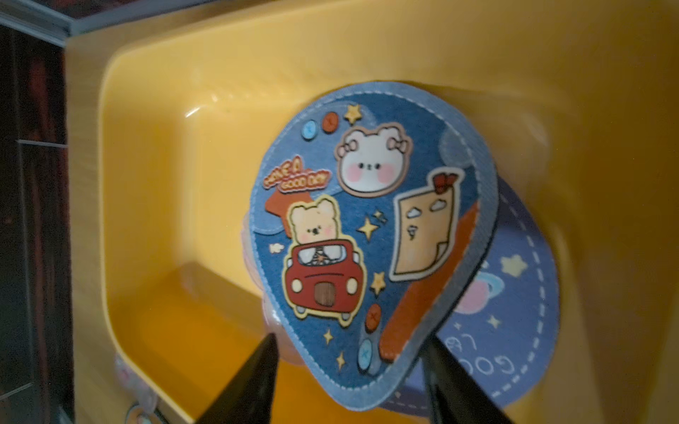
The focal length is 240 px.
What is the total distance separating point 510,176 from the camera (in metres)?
0.133

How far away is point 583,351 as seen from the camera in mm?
125

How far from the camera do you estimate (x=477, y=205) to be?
11.9 cm

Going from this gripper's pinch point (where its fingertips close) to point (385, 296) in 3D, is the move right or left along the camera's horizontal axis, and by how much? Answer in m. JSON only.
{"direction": "right", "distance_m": 0.026}

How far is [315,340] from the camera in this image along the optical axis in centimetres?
16.5

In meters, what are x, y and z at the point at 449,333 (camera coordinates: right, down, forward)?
(0.066, 0.069, 0.143)

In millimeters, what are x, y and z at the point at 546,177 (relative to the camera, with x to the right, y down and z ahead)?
(110, -16, 127)

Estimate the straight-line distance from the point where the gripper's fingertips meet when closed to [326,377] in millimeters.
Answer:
76

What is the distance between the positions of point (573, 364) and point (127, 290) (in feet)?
1.154

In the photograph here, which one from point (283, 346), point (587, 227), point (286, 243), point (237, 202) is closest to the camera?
point (587, 227)

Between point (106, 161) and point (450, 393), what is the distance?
0.289m

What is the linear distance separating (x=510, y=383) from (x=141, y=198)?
1.064 feet

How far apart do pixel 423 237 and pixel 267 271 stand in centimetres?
12.2

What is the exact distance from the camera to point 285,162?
0.592ft

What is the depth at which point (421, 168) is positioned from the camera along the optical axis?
13.7 centimetres

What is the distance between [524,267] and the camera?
0.128 meters

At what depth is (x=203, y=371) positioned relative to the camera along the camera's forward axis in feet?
0.670

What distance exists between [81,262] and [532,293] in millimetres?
636

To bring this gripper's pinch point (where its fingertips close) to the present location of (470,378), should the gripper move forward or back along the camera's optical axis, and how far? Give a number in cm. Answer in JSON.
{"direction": "back", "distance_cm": 2.4}

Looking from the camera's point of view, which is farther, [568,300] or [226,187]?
[226,187]

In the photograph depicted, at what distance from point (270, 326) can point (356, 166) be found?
15.6 cm

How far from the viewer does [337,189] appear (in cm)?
16.0

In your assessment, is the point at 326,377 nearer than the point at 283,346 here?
Yes

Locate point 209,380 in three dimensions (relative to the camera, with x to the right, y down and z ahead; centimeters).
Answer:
(-10.9, 13.2, 19.8)

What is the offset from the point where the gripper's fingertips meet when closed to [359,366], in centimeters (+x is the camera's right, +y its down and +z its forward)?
(1.1, 3.4, 4.3)

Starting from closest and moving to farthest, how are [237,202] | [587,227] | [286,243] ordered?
[587,227] → [286,243] → [237,202]
